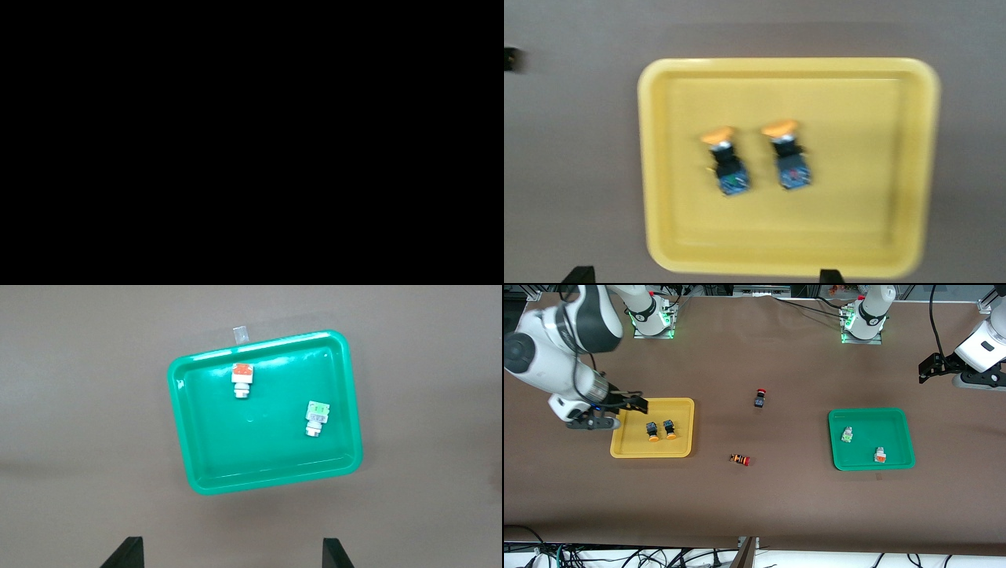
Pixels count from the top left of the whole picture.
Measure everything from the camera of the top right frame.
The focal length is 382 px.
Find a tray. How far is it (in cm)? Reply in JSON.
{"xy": [882, 198], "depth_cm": 47.1}
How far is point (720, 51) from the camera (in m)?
0.45
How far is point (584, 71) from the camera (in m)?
0.46
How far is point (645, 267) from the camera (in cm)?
51.7
